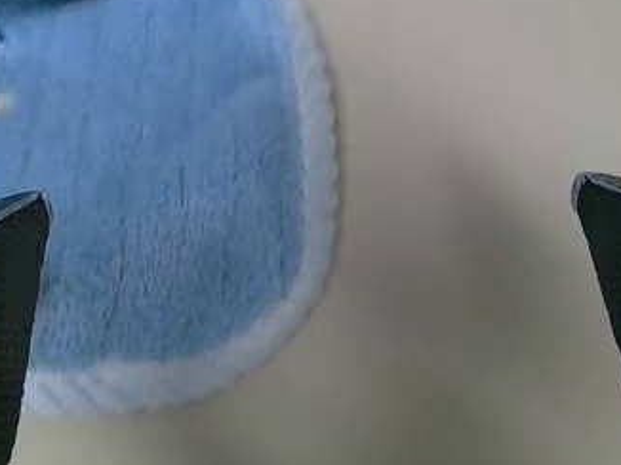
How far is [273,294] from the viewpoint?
0.159 meters

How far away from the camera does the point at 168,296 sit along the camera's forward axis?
6.07 inches

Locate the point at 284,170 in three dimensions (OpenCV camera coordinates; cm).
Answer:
(-0.6, -1.4, 17.3)

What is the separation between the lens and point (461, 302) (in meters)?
0.162

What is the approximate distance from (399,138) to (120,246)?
7.2cm

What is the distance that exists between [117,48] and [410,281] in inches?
3.51

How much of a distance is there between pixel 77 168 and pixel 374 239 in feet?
0.221

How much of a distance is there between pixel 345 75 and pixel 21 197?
4.45 inches

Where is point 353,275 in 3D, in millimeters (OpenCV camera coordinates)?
(9, 9, 164)

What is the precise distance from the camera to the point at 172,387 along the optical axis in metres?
0.146

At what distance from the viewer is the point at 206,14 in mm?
190

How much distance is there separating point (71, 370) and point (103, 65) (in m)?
0.075

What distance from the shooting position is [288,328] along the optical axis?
15.6 centimetres

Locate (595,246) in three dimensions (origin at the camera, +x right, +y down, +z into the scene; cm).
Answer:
(3.7, 0.2, 10.3)

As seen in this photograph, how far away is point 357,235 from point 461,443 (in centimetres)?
4.9

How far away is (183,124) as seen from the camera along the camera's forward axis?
17.2 centimetres

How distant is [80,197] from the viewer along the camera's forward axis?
15.9 centimetres

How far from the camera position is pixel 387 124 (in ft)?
0.607
